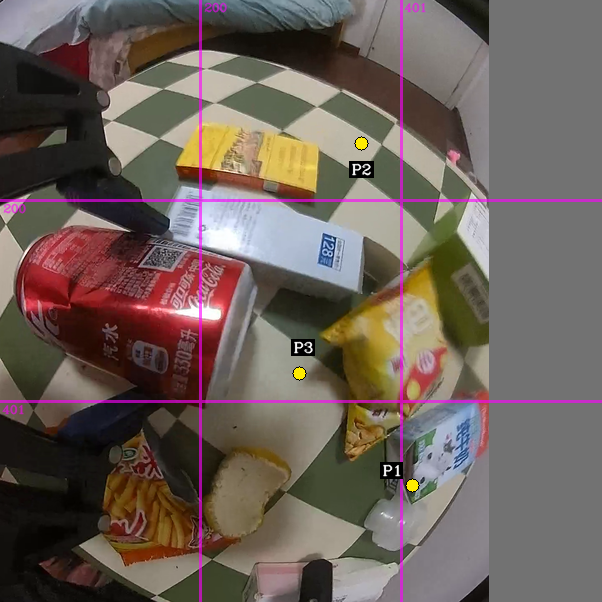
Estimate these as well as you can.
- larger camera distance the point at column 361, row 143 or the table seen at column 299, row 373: the point at column 361, row 143
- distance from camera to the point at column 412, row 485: 9.3 centimeters
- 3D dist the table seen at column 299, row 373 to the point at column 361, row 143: 21.6 centimeters
